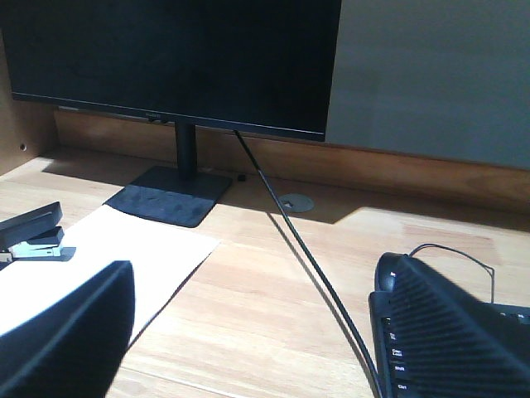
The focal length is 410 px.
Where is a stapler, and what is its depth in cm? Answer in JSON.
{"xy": [30, 235], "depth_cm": 51.9}
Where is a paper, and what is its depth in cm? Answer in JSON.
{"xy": [164, 253], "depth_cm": 58.3}
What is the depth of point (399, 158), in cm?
74.2
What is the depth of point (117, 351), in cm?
9.5
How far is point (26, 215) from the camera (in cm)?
52.8
